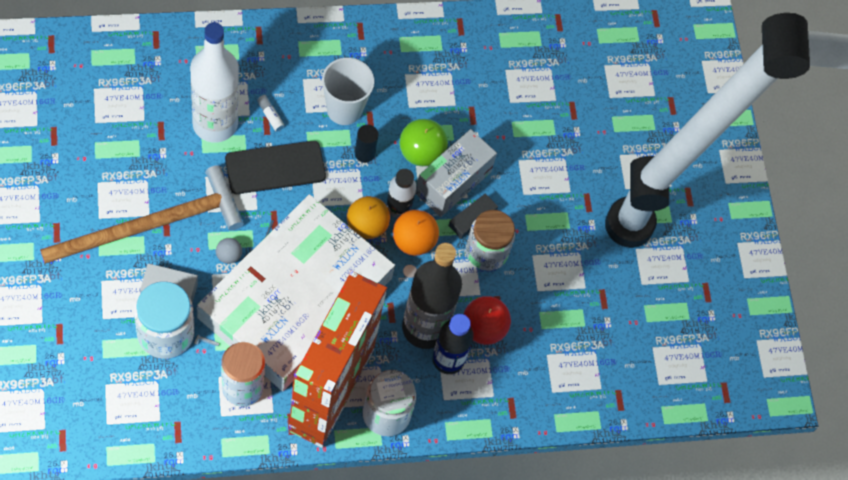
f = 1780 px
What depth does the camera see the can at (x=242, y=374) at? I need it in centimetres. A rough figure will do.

I'd estimate 269 cm.

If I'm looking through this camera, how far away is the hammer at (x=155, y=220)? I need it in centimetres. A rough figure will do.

It's roughly 289 cm from the lens.

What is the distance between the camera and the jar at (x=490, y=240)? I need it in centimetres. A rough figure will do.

It's 285 cm away.

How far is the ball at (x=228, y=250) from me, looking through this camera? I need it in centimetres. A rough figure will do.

Estimated at 286 cm.

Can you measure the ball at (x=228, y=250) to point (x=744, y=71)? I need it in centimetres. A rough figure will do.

Roughly 88 cm.

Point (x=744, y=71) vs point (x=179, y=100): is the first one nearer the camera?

Yes.

